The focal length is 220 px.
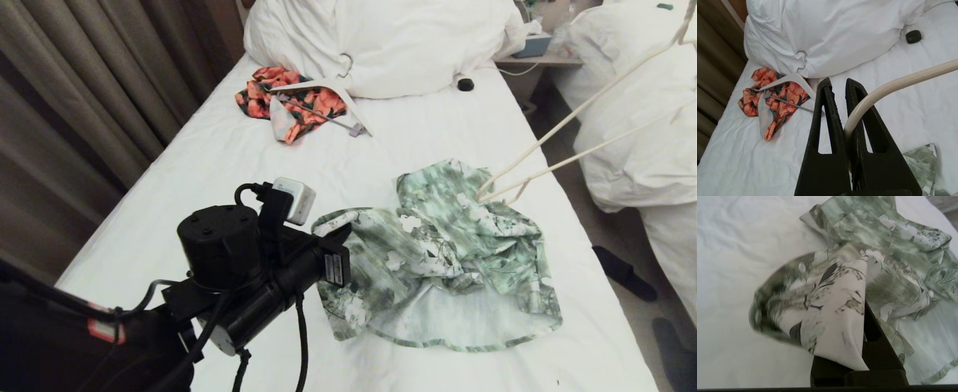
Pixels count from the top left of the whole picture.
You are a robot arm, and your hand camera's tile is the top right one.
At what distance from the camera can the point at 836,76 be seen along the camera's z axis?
0.934m

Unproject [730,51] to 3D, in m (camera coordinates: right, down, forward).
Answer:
(-0.858, -0.414, 1.889)

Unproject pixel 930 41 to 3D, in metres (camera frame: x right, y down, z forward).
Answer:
(0.394, -0.214, 0.826)

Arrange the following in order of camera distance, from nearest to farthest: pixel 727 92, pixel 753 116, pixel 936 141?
pixel 936 141 → pixel 753 116 → pixel 727 92

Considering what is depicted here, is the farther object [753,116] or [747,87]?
[747,87]

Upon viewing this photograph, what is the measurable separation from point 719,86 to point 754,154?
3.597 ft

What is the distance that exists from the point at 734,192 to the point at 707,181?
7.18 inches

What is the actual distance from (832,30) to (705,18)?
1.449 m

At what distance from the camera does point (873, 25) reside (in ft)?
2.611

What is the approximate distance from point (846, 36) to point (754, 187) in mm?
639

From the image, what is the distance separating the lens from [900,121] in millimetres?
676

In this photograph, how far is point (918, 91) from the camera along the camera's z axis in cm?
71.4

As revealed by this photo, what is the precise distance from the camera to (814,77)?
0.915 meters

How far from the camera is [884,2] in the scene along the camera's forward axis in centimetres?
78.5

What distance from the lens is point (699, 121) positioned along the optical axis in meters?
1.533

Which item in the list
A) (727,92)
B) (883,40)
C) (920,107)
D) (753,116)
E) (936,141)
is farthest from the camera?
(727,92)

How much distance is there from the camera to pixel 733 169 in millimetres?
860

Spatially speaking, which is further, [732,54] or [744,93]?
[732,54]

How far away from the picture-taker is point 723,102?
1732 mm

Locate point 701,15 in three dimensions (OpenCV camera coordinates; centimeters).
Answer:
(-103.3, -67.9, 173.3)

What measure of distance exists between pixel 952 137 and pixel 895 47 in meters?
0.442

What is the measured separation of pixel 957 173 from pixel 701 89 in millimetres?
1672
